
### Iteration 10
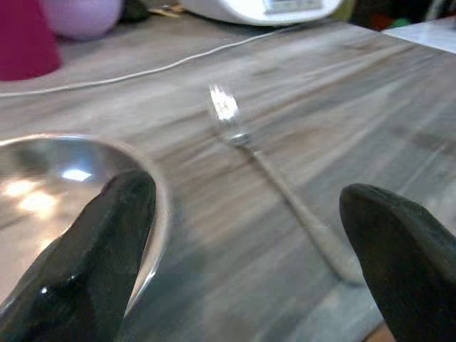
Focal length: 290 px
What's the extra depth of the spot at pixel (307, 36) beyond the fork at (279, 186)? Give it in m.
0.266


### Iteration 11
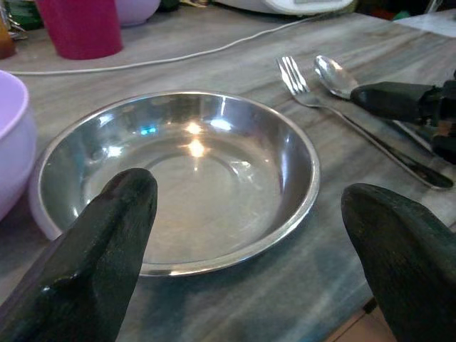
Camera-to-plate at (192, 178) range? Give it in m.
0.199

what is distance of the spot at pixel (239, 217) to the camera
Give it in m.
0.174

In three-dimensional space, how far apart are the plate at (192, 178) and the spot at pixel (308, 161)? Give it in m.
0.078

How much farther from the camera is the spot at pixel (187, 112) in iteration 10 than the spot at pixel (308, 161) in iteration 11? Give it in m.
0.107

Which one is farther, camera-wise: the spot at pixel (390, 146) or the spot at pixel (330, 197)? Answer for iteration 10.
spot at pixel (390, 146)

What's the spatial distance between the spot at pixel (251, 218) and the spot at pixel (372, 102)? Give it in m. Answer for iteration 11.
0.170

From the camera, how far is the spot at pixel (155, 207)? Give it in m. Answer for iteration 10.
0.103

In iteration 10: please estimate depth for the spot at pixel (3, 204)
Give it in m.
0.178

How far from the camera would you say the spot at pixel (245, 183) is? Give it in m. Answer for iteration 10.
0.207

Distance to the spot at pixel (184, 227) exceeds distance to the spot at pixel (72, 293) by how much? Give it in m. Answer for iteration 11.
0.115

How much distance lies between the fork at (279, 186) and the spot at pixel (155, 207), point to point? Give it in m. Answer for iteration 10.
0.119

